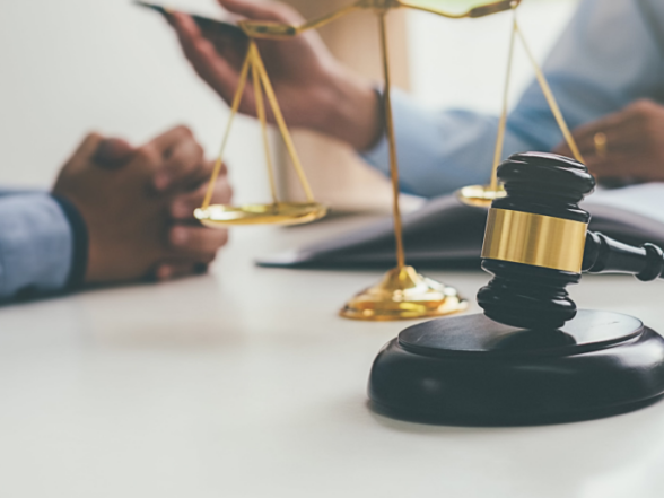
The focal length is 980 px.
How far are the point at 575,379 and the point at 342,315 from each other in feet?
1.19

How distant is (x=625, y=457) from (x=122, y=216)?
782 mm

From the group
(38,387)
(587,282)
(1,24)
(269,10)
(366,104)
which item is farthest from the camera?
(1,24)

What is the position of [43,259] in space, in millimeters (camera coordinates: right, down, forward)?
(-309, 10, 1079)

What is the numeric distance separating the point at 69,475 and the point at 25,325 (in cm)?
46

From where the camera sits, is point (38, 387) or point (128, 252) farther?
point (128, 252)

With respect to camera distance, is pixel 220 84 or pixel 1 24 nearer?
pixel 220 84

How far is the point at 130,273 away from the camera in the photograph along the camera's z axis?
115cm

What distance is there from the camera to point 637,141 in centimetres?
141

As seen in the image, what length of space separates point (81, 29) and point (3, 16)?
0.22 meters

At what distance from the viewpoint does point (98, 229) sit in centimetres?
113

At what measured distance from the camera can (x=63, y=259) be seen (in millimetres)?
1097

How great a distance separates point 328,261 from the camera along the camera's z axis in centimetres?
114

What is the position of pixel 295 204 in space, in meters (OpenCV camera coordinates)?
(-0.03, -0.04, 0.89)

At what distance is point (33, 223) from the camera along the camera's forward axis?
1.08 m

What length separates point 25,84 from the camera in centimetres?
217

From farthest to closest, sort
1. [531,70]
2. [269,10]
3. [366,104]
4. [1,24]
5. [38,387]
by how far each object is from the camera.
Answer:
[531,70]
[1,24]
[366,104]
[269,10]
[38,387]

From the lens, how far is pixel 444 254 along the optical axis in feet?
3.33

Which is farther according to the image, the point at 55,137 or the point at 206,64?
the point at 55,137

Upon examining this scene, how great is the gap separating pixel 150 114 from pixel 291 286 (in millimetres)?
1572

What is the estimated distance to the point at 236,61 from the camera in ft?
3.66

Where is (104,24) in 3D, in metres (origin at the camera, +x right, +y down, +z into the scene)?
(-0.54, -0.54, 2.36)

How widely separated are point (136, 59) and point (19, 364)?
1.78 m
